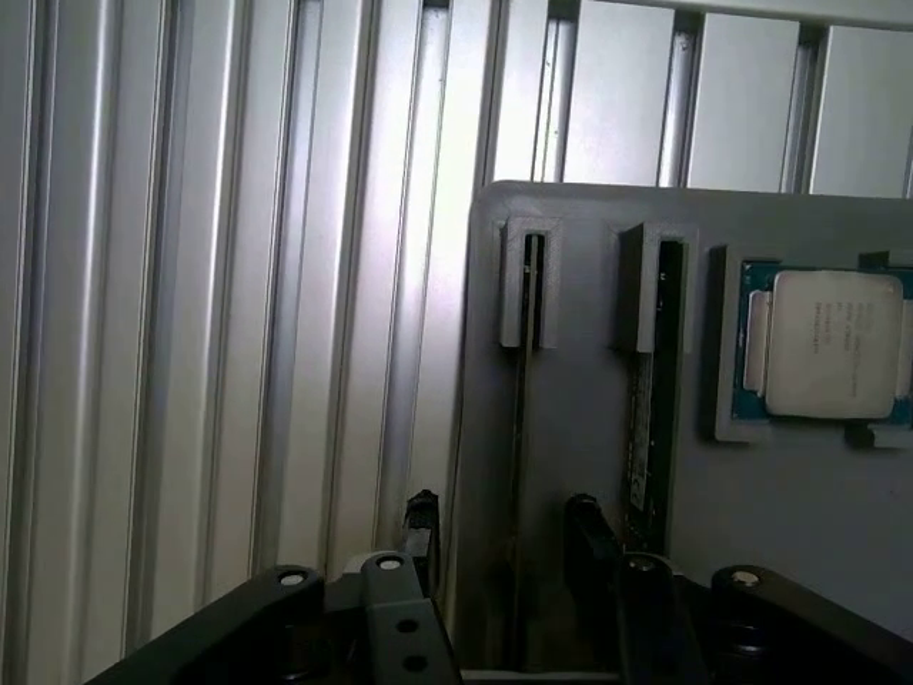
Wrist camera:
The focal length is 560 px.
For a two-finger grasp, how wide is the processor chip at x=835, y=331?
3.8 centimeters
How far is the grey parts holder at x=806, y=505 from where the picture was taken?
17.4 centimeters
How far is the processor chip at x=835, y=331 away from the grey parts holder at x=806, y=505?
5.6 centimeters
